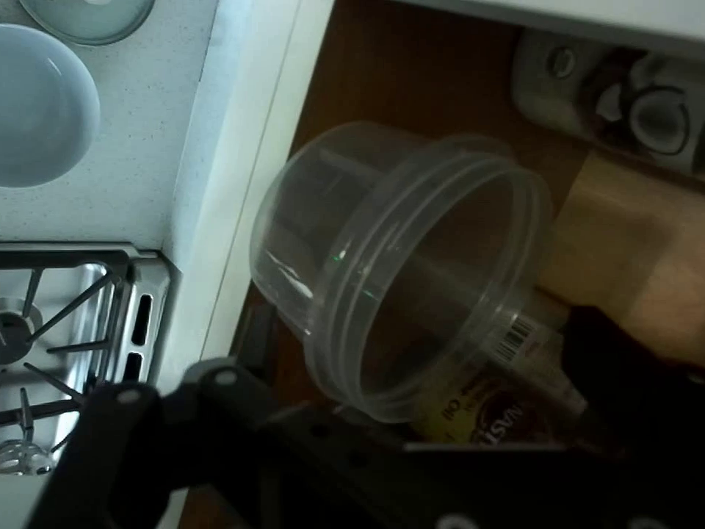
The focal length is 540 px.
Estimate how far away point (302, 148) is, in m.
0.212
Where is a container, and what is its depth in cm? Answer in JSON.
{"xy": [403, 219], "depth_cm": 17.8}
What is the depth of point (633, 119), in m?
0.238
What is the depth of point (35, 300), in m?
0.759
